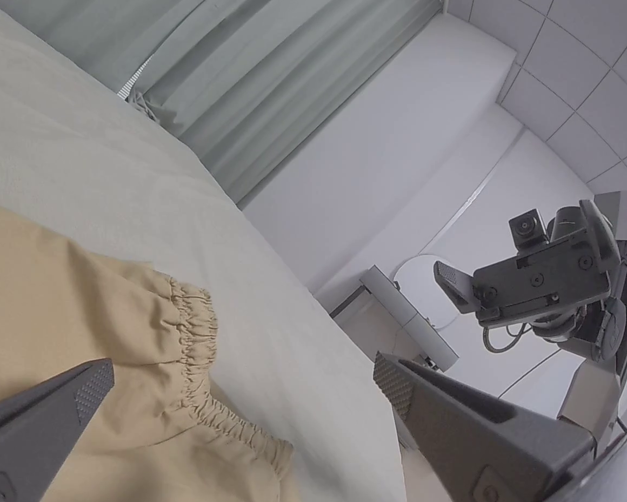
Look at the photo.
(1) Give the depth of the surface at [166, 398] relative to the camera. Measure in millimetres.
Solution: Approximately 141 mm.
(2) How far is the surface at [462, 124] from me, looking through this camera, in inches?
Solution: Approximately 81.7 in.
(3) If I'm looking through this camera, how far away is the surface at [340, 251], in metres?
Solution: Approximately 2.219 m.
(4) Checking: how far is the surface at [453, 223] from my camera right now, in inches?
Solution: Approximately 101.2 in.
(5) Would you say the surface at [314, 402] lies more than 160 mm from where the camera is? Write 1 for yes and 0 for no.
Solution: 1
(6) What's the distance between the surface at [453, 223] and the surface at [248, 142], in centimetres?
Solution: Approximately 198.3 cm.
